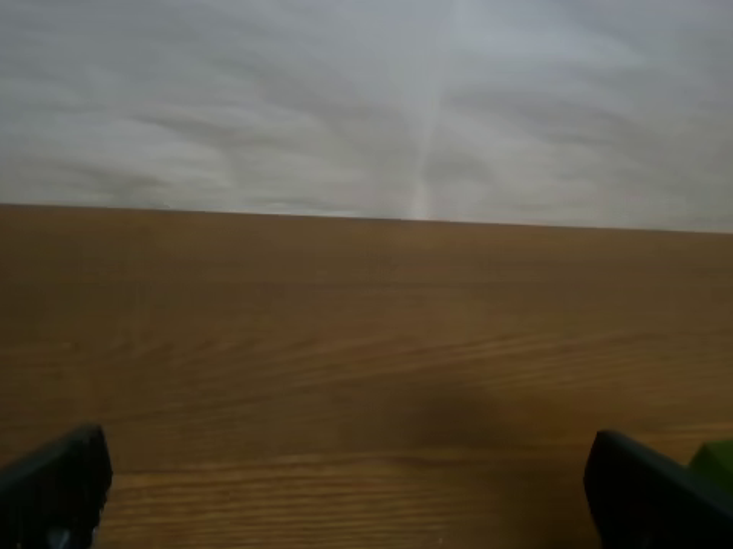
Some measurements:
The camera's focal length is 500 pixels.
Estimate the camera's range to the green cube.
approx. 21.5 centimetres
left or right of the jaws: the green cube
right
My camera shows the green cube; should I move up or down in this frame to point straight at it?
down
